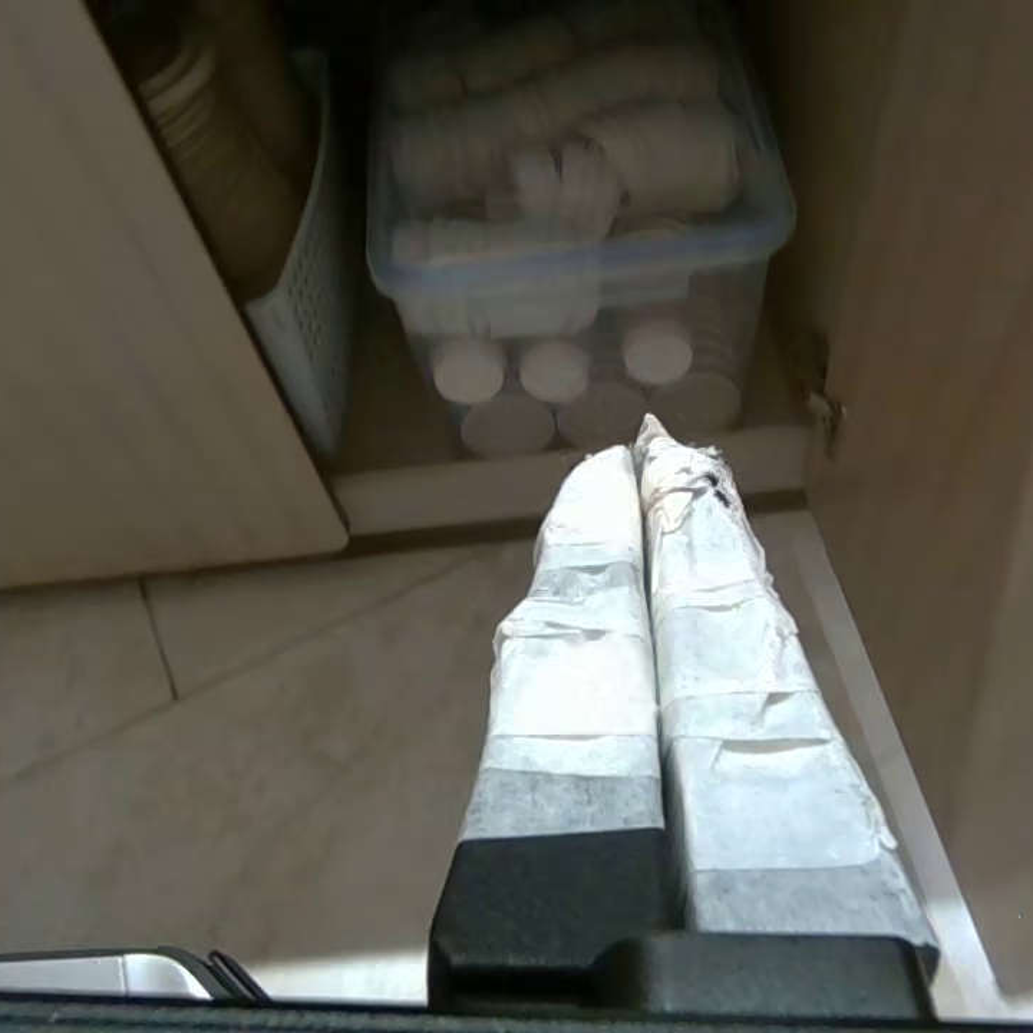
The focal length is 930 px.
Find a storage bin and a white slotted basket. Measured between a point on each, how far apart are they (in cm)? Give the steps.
Storage bin: at (581, 210), depth ≈ 69.9 cm
White slotted basket: at (302, 317), depth ≈ 72.4 cm
Offset in the image plane ≈ 23.1 cm
Depth offset = 72.4 - 69.9 = 2.5 cm
Distance = √(offset in the image plane² + depth offset²) = √(23.1² + 2.5²) = 23.2 cm
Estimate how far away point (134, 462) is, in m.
0.694
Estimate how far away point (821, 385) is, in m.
0.711
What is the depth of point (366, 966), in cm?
66.9
